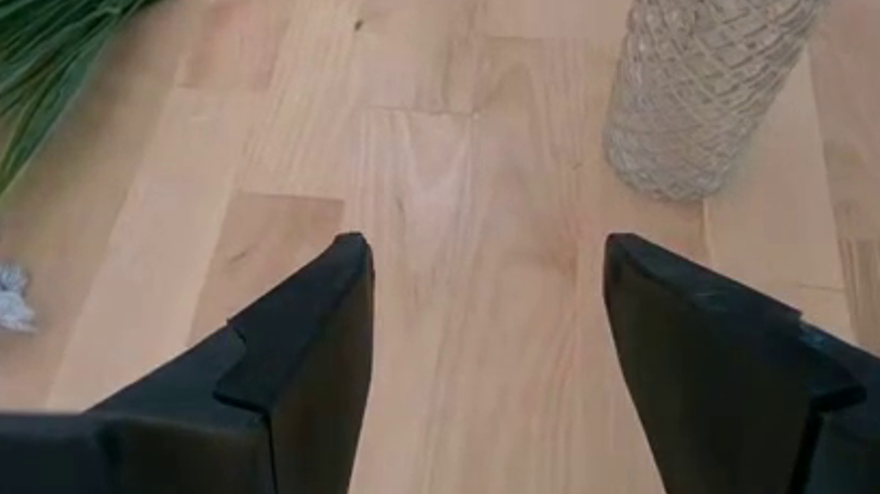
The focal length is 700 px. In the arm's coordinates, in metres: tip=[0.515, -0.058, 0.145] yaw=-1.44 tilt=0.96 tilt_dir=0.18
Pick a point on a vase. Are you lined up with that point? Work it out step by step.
Vase: at (723, 16)
Where the gripper would land if lowered vertically: (485, 466)
Offset right in the image ≈ 0.069 m
Offset up in the image ≈ 0.093 m
Image right, in the arm's axes = (cos(yaw), sin(yaw)) = (cos(-1.44), sin(-1.44)) = (0.130, -0.991)
Image up, in the arm's axes = (-sin(yaw), cos(yaw)) = (0.991, 0.130)
Move = offset right × image right + offset up × image up = 0.069 × (0.130, -0.991) + 0.093 × (0.991, 0.130) = (0.101, -0.056) m
Target = tip + move = (0.515, -0.058) + (0.101, -0.056) = (0.616, -0.114) m
Distance to move = √(0.101² + (-0.056)²) = 0.115 m
Lined up (within 0.02 m)? 0.115 ≥ 0.02, so no
